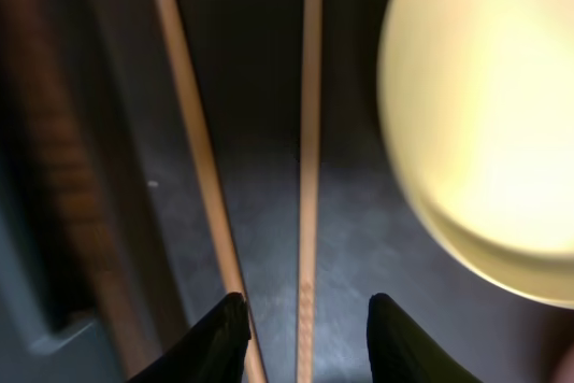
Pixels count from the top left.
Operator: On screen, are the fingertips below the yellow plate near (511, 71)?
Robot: Yes.
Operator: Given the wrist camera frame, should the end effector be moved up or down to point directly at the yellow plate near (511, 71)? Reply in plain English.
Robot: Move up in the image.
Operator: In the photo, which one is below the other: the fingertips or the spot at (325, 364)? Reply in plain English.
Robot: In the photo, the spot at (325, 364) is below the fingertips.
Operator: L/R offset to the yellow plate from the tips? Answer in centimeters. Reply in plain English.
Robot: Something like 8.9 cm to the right.
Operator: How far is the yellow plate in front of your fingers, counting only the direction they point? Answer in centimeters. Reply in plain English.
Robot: That'd be 8.4 cm.
